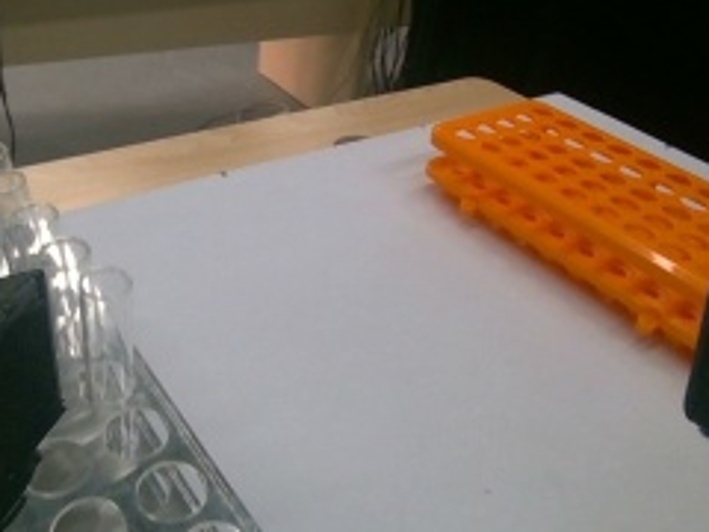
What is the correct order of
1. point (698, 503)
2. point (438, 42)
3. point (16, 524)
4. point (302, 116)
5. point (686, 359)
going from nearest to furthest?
1. point (16, 524)
2. point (698, 503)
3. point (686, 359)
4. point (302, 116)
5. point (438, 42)

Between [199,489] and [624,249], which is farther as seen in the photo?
[624,249]

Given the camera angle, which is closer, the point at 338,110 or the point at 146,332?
the point at 146,332

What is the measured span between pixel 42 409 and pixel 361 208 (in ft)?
1.233

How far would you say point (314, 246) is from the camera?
1.327 ft

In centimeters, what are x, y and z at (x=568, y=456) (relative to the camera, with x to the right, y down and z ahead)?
(9.8, 8.8, 30.3)

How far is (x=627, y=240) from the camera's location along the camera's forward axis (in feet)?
1.222

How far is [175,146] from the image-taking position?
52.4cm

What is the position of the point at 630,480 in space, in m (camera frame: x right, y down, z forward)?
(0.124, 0.097, 0.297)

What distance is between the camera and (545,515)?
0.275 m

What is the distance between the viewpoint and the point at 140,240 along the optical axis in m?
0.380

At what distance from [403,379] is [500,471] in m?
0.064

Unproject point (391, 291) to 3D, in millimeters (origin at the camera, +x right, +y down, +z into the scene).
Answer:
(21, 15, 380)

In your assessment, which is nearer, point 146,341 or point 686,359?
point 146,341

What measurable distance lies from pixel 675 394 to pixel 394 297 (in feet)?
0.512

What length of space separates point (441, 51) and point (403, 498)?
1.421 meters

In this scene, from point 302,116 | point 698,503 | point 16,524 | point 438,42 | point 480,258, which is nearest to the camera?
point 16,524

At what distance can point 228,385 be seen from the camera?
30.2cm

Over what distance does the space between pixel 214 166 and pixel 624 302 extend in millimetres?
311

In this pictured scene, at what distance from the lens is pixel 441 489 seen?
0.277m

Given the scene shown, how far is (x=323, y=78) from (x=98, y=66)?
0.854m

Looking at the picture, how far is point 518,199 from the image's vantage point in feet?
1.453

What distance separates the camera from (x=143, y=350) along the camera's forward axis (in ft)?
1.018
